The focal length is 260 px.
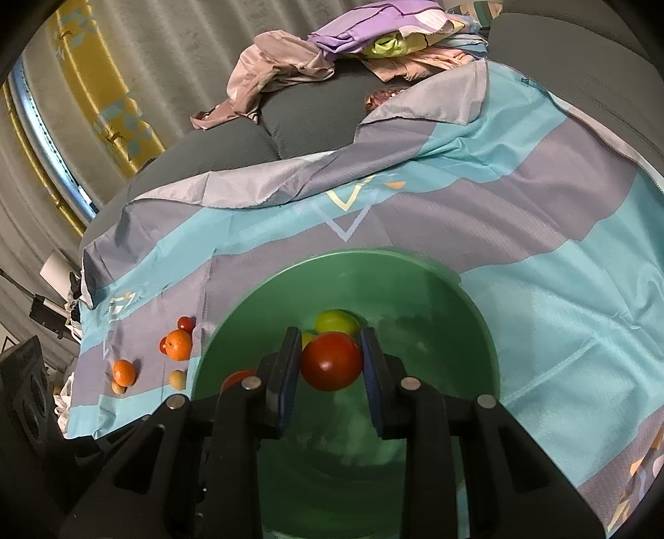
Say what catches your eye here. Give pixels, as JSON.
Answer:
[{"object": "curtain", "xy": [95, 95]}]

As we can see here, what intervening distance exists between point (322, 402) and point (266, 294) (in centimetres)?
10.8

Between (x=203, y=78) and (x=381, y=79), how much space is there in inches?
28.31

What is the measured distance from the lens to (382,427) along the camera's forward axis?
0.214 ft

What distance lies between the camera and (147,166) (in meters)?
0.536

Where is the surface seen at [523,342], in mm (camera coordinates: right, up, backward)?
(168, -63, -173)

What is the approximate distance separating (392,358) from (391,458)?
12.3cm

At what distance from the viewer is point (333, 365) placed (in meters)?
0.105

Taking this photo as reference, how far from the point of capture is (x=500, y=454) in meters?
0.044

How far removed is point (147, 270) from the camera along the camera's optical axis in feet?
1.713

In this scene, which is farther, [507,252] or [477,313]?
[507,252]

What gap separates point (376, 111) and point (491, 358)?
0.465 meters

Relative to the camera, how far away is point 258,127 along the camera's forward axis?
497mm

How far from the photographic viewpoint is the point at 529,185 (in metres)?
0.292

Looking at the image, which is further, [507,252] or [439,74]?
[439,74]

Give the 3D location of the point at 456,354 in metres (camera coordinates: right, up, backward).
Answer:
(0.089, -0.060, -0.162)

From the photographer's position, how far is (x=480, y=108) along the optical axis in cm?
34.4

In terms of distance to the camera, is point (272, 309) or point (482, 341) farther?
point (272, 309)
